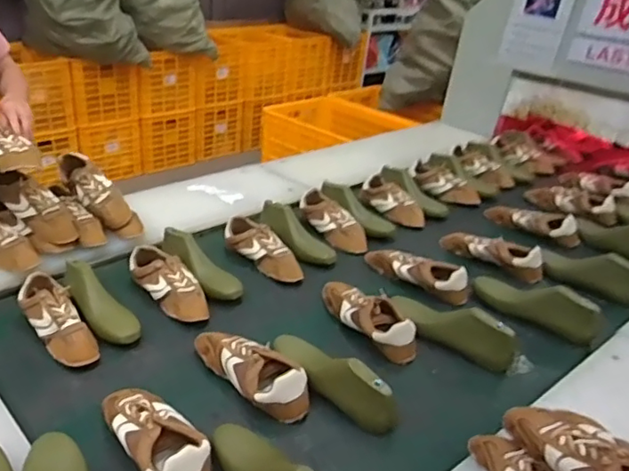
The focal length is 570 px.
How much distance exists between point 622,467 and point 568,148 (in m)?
1.969

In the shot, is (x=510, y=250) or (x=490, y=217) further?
(x=490, y=217)

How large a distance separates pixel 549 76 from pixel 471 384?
1555 millimetres

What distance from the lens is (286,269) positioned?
1.286 m

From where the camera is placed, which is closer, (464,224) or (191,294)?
(191,294)

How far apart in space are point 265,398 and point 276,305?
362 mm

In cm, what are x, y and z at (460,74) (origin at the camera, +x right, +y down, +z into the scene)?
(57.1, -63.5, 247.8)

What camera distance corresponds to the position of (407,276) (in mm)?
1317

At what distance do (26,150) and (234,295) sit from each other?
1.653 feet

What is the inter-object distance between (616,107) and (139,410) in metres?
1.896

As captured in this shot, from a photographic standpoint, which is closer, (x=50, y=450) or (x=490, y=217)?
(x=50, y=450)

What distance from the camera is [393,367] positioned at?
1.060 meters

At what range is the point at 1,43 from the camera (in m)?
1.365

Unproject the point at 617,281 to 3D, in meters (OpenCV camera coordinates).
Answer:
(0.704, 0.115, 1.441)

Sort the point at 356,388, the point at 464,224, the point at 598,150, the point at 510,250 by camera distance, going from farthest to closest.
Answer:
1. the point at 598,150
2. the point at 464,224
3. the point at 510,250
4. the point at 356,388

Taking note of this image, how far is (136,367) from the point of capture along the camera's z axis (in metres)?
0.973

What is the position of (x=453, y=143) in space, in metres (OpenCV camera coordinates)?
(0.472, -0.311, 2.119)

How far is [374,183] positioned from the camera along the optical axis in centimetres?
172.8

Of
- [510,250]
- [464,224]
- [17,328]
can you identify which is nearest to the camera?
[17,328]

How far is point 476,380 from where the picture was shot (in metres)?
1.073

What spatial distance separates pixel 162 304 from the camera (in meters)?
1.141

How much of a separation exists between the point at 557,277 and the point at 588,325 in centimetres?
29.7

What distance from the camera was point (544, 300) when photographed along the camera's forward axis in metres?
1.233
